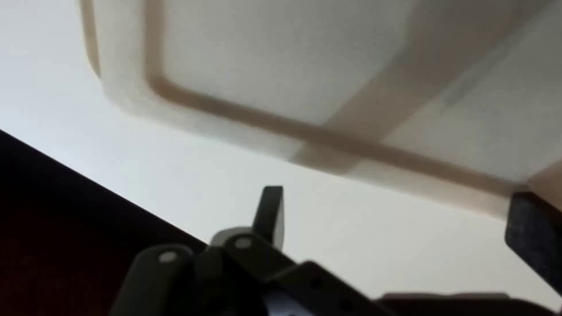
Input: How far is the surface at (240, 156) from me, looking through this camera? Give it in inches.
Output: 10.7
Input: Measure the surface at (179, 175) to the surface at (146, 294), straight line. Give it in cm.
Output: 20.6
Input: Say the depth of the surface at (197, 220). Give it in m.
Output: 0.332
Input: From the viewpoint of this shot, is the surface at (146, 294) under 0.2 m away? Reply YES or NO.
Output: YES
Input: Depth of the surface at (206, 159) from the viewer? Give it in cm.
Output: 27.9
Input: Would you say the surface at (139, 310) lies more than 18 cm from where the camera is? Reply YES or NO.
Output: NO
